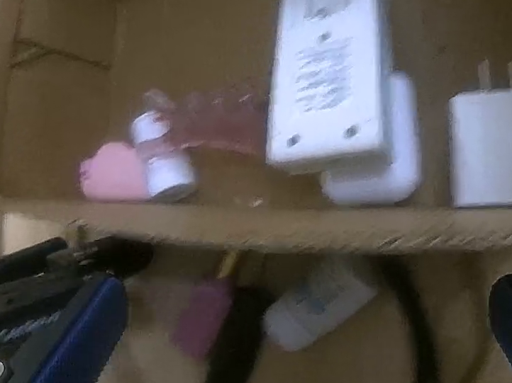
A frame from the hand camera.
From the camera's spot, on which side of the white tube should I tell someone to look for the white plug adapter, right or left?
Right
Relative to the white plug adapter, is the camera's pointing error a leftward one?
Yes
